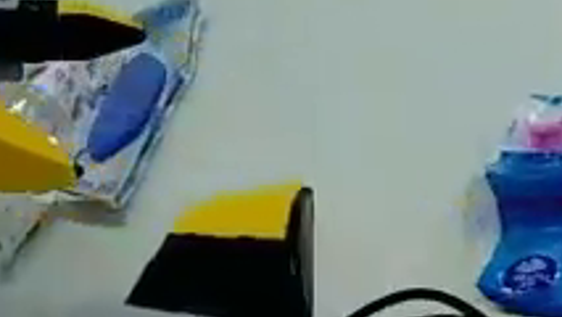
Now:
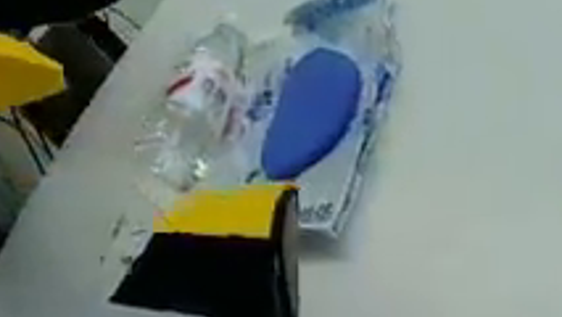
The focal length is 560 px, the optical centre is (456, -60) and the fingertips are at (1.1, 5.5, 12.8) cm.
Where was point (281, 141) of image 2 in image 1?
[103, 127]
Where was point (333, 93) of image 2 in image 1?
[143, 92]
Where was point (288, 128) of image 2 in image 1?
[110, 116]
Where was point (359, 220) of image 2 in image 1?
[137, 196]
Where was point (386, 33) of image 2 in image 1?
[190, 45]
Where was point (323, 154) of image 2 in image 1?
[127, 141]
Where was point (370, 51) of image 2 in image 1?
[176, 60]
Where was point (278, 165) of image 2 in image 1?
[96, 146]
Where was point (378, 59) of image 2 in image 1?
[177, 67]
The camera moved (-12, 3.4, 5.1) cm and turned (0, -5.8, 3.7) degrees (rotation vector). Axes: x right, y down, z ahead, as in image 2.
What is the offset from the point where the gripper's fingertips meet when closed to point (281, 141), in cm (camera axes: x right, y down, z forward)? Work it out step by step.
Same point in image 1: (103, 127)
Lens distortion: too large to triangulate
Depth ≈ 34.8 cm
Right of the camera ≈ -11.9 cm
Down from the camera ≈ 13.6 cm
From the fingertips = (right, down, depth) − fingertips = (-11.9, 13.6, 34.8) − (1.1, 5.5, 12.8) = (-13.0, 8.1, 22.0) cm
Would the fingertips close on that exact spot? no
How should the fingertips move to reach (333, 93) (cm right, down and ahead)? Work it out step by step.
Same point in image 1: (143, 92)
Lens distortion: too large to triangulate
Depth ≈ 36.0 cm
Right of the camera ≈ -8.2 cm
Down from the camera ≈ 10.3 cm
From the fingertips = (right, down, depth) − fingertips = (-8.2, 10.3, 36.0) − (1.1, 5.5, 12.8) = (-9.3, 4.8, 23.2) cm
Would the fingertips close on that exact spot? no
